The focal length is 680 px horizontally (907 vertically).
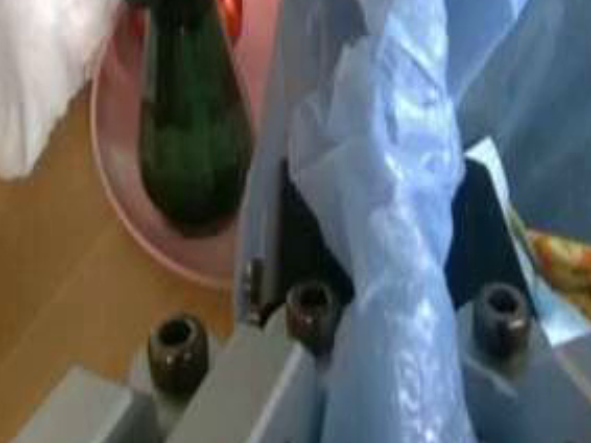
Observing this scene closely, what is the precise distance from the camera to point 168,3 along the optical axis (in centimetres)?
31.4

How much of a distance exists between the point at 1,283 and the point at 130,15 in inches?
6.40

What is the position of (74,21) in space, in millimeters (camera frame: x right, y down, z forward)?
(-147, -100, 448)

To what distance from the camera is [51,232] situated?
46.2 centimetres

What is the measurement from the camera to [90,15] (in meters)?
0.459

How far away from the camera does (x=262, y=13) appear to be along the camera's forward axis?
1.643 feet

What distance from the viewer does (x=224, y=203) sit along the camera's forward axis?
1.409 ft

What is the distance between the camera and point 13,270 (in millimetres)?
453

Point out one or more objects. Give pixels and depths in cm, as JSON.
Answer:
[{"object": "pink dish", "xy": [122, 143], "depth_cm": 46.6}]

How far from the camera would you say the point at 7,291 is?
17.72 inches

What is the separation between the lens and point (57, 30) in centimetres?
43.7

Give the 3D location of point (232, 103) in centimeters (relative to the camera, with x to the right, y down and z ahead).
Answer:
(-3.5, -5.1, 38.4)

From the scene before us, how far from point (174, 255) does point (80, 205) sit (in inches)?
3.12
